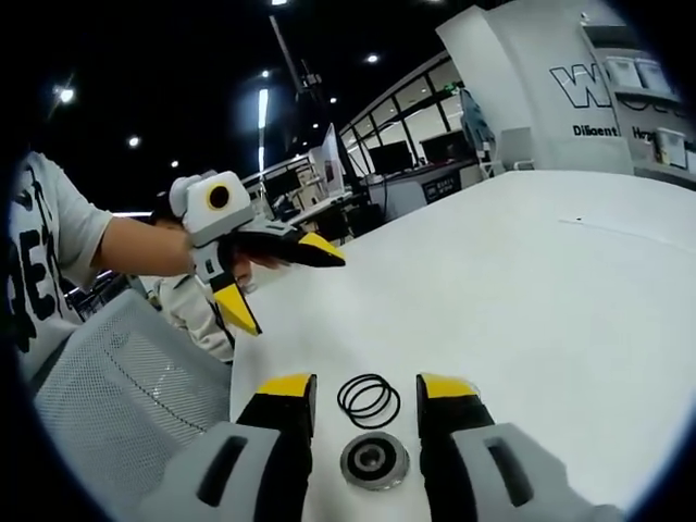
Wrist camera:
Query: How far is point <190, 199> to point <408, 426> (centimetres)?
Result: From point <190, 199> to point <408, 426> it is 27.5 cm.
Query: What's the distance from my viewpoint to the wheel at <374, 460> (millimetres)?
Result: Looking through the camera, the wheel at <374, 460> is about 102 mm away.
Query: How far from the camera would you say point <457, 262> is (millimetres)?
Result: The distance from the camera to point <457, 262> is 323 mm.
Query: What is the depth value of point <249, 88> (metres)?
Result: Point <249, 88> has a depth from the camera of 2.164 m.
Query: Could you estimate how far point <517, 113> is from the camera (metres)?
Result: Along the camera's viewing axis, point <517, 113> is 1.499 m out.
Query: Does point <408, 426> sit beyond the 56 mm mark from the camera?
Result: yes
